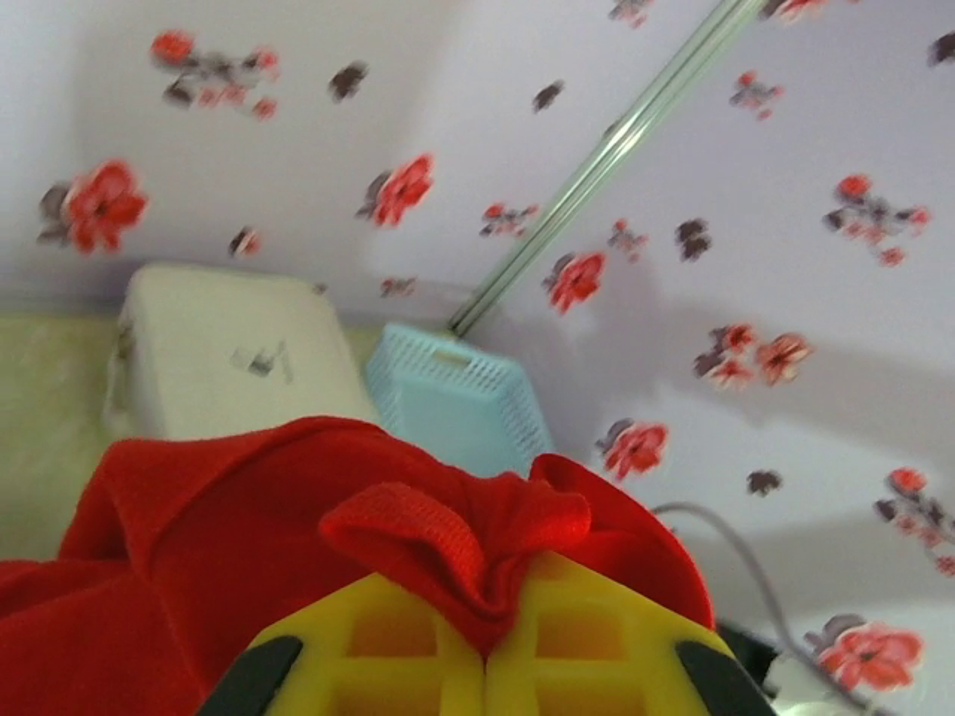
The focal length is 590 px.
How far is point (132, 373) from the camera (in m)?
0.53
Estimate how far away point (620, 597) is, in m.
0.07
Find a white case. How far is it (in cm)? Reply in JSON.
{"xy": [224, 351], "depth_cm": 58.4}
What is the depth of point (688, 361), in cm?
81.2
